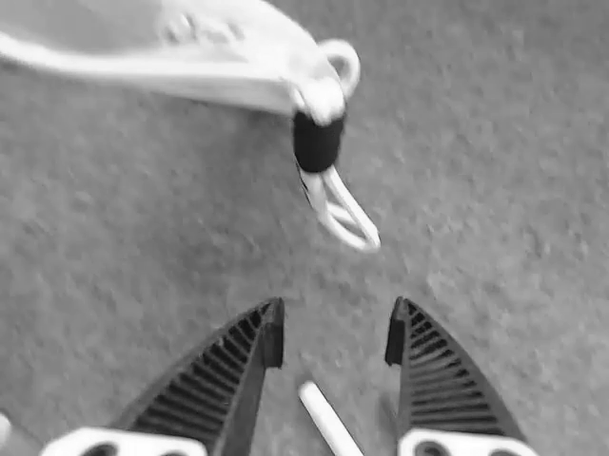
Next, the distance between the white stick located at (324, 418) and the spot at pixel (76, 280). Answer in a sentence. The actual distance between the white stick located at (324, 418) and the spot at pixel (76, 280) is close to 175mm.
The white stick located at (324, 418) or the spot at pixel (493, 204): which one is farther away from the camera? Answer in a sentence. In terms of distance to the camera, between the white stick located at (324, 418) and the spot at pixel (493, 204) the larger belongs to the spot at pixel (493, 204).
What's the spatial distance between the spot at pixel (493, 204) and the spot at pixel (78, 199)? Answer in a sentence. The straight-line distance between the spot at pixel (493, 204) and the spot at pixel (78, 199) is 279mm.
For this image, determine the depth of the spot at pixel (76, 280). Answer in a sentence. The distance between the lens and the spot at pixel (76, 280) is 272mm.
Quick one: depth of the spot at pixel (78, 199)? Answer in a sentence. The distance between the lens and the spot at pixel (78, 199) is 295mm.
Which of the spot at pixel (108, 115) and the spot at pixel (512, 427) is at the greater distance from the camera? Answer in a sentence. Of the spot at pixel (108, 115) and the spot at pixel (512, 427), the camera is farther from the spot at pixel (108, 115).
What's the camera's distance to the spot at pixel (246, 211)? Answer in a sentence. The spot at pixel (246, 211) has a depth from the camera of 285mm.
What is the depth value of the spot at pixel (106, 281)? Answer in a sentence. From the lens, the spot at pixel (106, 281) is about 271mm away.
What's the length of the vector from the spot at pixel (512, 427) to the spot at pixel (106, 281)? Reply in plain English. Straight-line distance, the spot at pixel (512, 427) to the spot at pixel (106, 281): 256mm.
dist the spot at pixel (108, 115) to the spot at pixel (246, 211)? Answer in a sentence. As the crow flies, the spot at pixel (108, 115) to the spot at pixel (246, 211) is 136mm.
